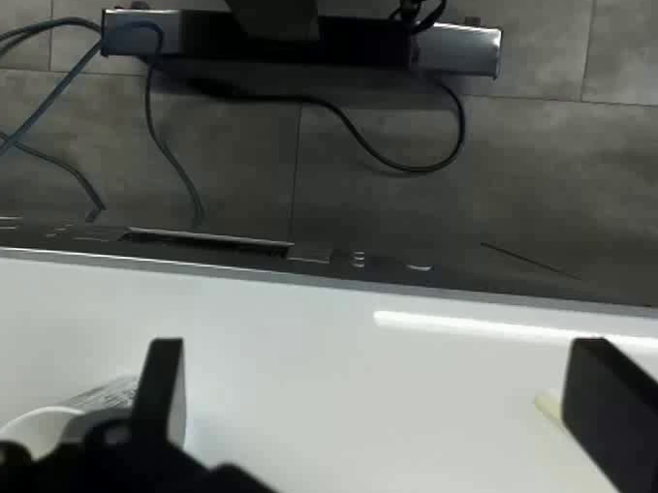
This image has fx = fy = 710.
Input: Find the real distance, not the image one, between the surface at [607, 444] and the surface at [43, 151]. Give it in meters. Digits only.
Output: 1.23
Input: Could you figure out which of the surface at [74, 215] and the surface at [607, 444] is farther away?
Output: surface at [74, 215]
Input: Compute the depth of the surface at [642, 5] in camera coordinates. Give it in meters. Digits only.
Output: 1.19
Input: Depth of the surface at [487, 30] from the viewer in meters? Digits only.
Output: 1.13
